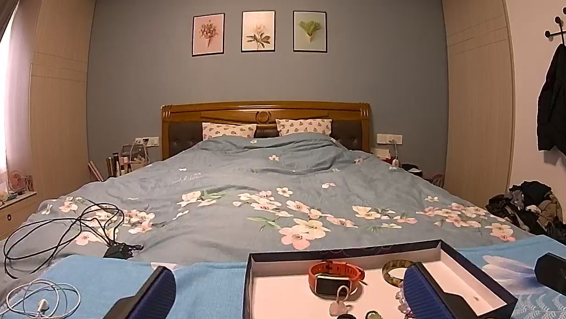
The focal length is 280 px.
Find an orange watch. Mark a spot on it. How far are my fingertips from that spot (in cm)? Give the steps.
Where the fingertips would meet: pixel (288, 261), depth ≈ 13.1 cm
Orange watch: pixel (328, 276), depth ≈ 32.7 cm
Forward = object depth - fingertip depth = 32.7 - 13.1 = 19.6 cm
Right of the fingertips ≈ 4.8 cm
Down from the fingertips ≈ 7.3 cm
Straight-line distance = √(forward² + right² + down²) = √(19.6² + 4.8² + 7.3²) = 21.5 cm
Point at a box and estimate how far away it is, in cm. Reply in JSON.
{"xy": [285, 318], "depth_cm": 28.6}
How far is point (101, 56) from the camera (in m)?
2.163
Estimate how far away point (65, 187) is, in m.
2.044
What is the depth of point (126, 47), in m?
2.166
